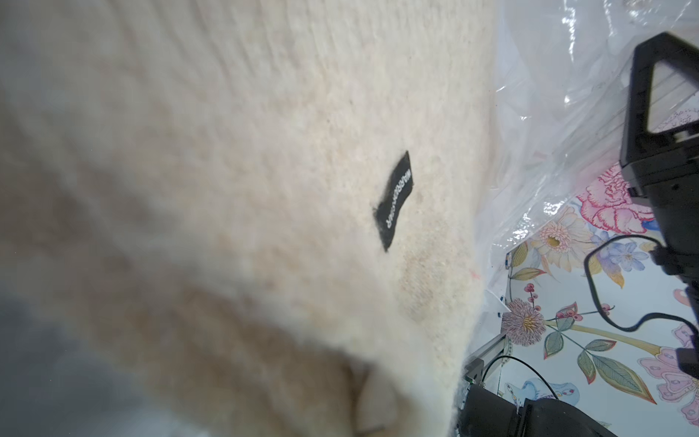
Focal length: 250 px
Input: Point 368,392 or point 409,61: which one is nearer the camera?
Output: Point 368,392.
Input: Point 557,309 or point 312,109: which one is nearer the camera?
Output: Point 312,109.
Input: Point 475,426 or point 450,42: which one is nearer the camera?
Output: Point 450,42.
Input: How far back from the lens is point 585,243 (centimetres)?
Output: 51.9 centimetres.
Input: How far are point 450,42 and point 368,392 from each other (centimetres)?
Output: 15.5 centimetres.
